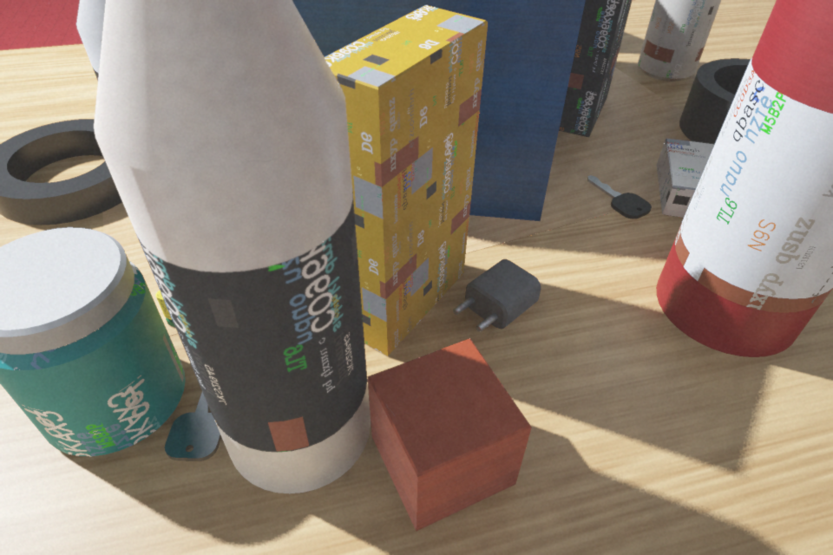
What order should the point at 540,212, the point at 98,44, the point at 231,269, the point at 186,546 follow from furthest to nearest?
the point at 540,212, the point at 98,44, the point at 186,546, the point at 231,269

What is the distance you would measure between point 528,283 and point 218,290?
0.721 feet

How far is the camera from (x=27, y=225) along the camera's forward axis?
0.430 m

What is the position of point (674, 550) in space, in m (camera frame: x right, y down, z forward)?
(0.119, 0.126, 0.267)

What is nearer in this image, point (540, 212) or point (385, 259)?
point (385, 259)

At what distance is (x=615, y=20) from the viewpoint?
45.8 centimetres

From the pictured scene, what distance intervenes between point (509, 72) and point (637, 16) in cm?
49.5

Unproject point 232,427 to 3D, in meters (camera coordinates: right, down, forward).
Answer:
(-0.080, 0.065, 0.250)

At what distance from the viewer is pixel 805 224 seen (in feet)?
0.922

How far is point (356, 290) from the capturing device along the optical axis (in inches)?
9.04

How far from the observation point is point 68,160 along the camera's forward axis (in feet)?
1.617

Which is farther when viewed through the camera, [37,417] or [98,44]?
[98,44]

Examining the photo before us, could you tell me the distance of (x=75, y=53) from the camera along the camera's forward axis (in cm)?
64.9

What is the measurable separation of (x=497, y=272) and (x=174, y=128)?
24.6 cm

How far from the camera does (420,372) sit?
270 millimetres

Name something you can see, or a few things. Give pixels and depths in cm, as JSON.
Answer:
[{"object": "key", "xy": [623, 201], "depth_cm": 45.5}]

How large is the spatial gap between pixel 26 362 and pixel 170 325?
119 millimetres

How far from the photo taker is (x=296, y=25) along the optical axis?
0.162 m
